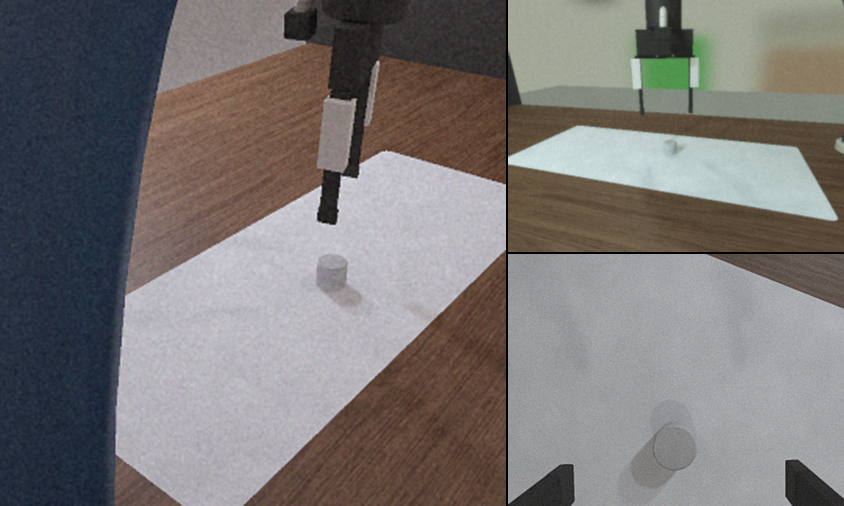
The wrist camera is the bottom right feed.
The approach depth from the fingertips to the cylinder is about 7.3 centimetres.
